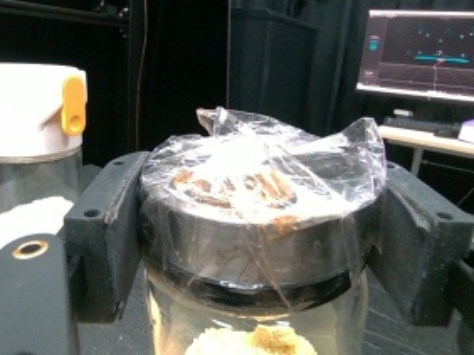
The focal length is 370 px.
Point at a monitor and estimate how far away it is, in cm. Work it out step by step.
Pixel: (439, 56)
Endpoints: (445, 99), (452, 12)
Span in pixels = sqrt((452 - 445)^2 + (99 - 12)^2) = 87 px
Actual span ≈ 34.5 cm
Distance from the camera = focal length * actual span / span in pixels = 370 * 34.5 / 87 = 146.7 cm
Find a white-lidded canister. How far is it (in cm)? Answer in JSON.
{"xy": [26, 96], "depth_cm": 19.2}
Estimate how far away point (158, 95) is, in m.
1.535
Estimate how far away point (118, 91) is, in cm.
149.8
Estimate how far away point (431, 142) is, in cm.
124.8
